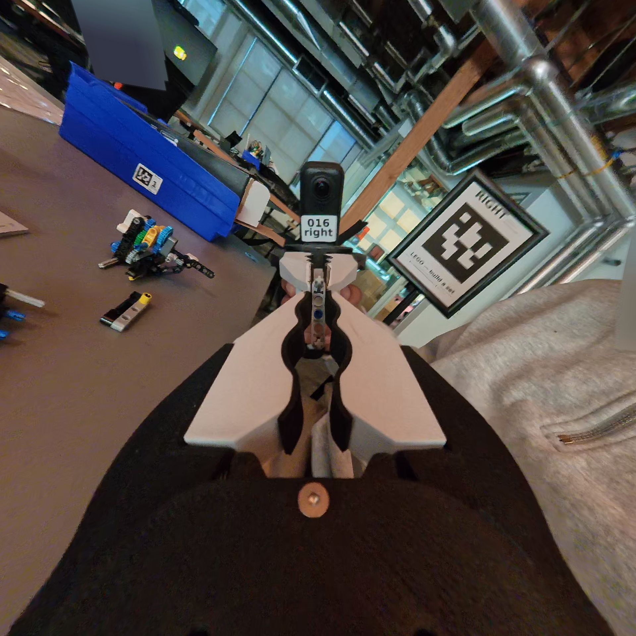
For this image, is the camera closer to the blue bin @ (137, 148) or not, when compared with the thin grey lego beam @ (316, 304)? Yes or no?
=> No
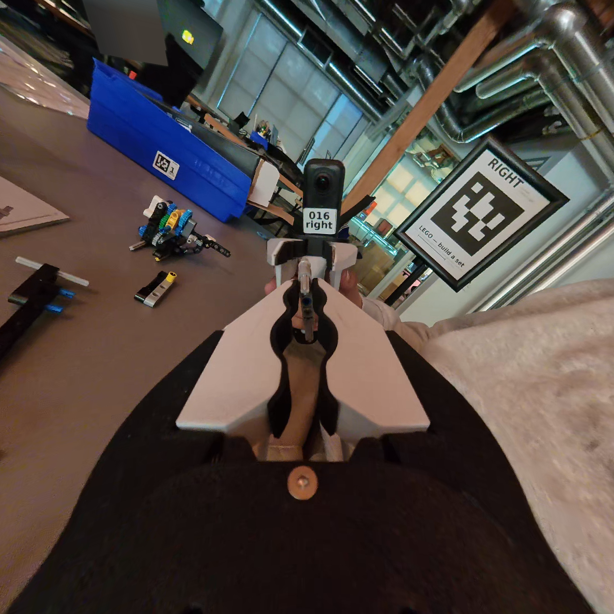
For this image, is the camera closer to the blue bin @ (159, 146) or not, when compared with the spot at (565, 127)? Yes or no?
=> Yes
